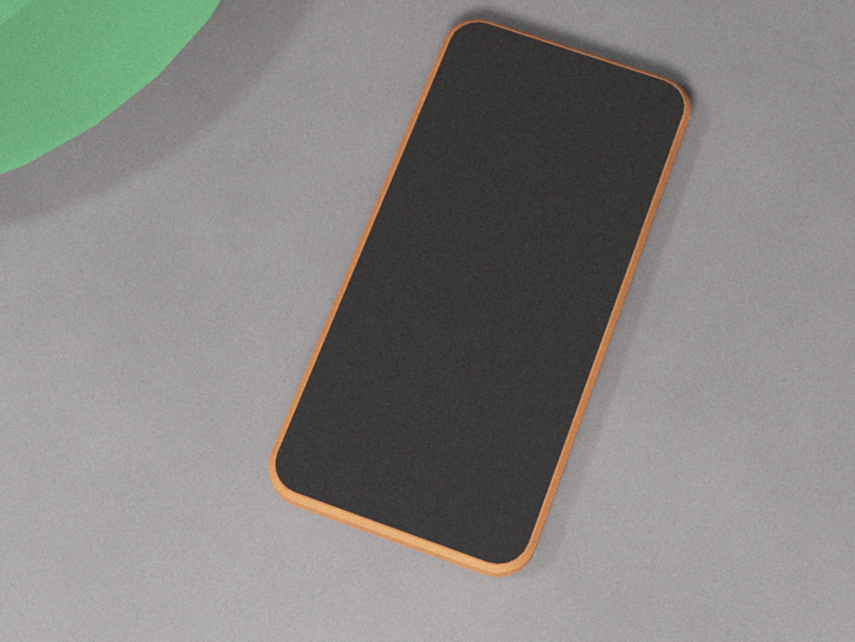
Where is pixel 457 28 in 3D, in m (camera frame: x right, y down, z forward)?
(0.009, -0.086, 0.542)

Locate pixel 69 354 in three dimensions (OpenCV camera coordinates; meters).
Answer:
(-0.100, 0.009, 0.514)

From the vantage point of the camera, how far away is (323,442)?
1.626 ft

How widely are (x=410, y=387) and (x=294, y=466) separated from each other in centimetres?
3.8

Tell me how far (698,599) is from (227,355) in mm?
145

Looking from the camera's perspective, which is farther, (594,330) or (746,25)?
(746,25)

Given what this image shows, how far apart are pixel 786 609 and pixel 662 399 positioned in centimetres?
6.6

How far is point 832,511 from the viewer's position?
0.497 meters

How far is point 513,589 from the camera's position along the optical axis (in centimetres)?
48.9

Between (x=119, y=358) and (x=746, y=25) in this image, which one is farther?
(x=746, y=25)

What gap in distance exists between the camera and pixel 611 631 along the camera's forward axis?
0.485 m

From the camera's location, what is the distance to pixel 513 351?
50.5cm

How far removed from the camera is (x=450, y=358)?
0.504 m

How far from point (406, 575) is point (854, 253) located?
0.518 feet

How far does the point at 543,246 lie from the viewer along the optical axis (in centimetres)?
51.6

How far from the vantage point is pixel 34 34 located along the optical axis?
1.777 feet
